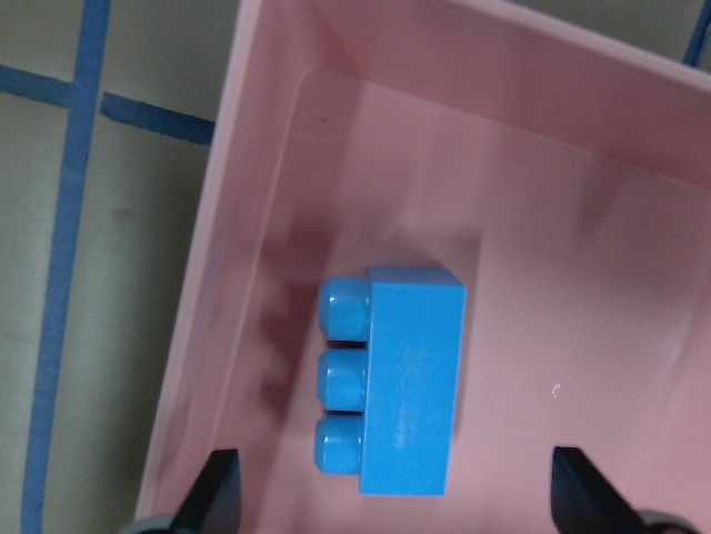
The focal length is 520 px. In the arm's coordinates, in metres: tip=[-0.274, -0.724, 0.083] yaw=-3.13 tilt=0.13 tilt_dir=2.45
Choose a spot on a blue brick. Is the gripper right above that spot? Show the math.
Blue brick: pixel (389, 392)
Spot straight below the gripper: (376, 384)
Gap right in the image ~ 0.005 m
Gap up in the image ~ -0.004 m
Image right, in the arm's axes = (cos(yaw), sin(yaw)) = (cos(-3.13), sin(-3.13)) = (-1.000, -0.012)
Image up, in the arm's axes = (-sin(yaw), cos(yaw)) = (0.012, -1.000)
Move = gap right * image right + gap up * image up = 0.005 * (-1.000, -0.012) + (-0.004) * (0.012, -1.000) = (-0.005, 0.004) m
New position = tip + move = (-0.274, -0.724) + (-0.005, 0.004) = (-0.279, -0.720) m
Distance to move = sqrt((-0.005)**2 + 0.004**2) = 0.006 m
Lined up (within 0.02 m)? 0.006 < 0.02, so yes
